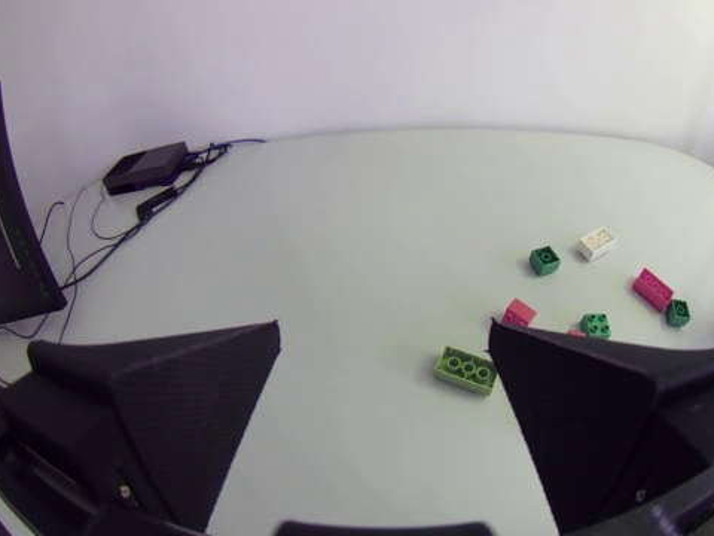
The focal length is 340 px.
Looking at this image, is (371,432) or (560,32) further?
(560,32)

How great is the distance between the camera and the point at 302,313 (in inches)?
16.38

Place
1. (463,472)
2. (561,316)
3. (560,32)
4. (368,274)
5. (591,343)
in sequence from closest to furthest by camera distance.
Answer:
(591,343) < (463,472) < (561,316) < (368,274) < (560,32)

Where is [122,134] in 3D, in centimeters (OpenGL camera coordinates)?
(-68.0, 35.9, -74.0)

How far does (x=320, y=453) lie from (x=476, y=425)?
15.6cm

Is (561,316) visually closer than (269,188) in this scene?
Yes

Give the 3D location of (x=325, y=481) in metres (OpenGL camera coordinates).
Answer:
(-0.034, -0.205, -0.278)

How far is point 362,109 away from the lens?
2.304 feet

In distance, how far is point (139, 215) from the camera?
61.3 cm

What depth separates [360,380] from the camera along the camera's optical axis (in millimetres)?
349

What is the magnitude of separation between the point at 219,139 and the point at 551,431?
2.909 ft

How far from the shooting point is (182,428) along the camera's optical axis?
0.060 metres

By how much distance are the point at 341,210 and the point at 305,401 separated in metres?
0.314

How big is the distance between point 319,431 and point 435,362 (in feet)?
0.469

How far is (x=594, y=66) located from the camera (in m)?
0.537

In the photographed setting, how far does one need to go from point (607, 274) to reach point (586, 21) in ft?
1.881

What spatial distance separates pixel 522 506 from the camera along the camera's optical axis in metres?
0.229

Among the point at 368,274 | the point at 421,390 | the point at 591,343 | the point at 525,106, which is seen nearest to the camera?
the point at 591,343

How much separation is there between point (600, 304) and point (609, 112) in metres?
0.603

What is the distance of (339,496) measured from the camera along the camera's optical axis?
10.50 inches

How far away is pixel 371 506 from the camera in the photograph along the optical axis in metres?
0.257

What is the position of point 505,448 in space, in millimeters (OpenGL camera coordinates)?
(139, -180, -273)

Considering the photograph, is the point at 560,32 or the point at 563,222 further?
the point at 560,32
